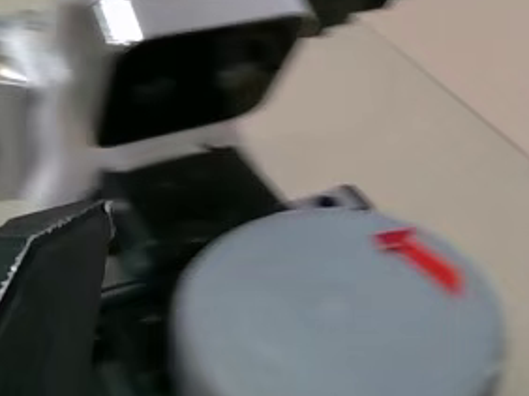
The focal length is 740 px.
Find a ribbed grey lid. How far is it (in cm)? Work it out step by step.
Location: (340, 365)
Endpoints: (175, 346), (503, 346)
Apparent span = 503 - 175 = 328 px
Real span: about 4.4 cm
Distance = focal length * real span / apparent span = 740 * 4.4 / 328 = 9.9 cm
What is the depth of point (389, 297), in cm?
10.5
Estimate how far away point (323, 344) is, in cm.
9.8
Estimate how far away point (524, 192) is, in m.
0.378
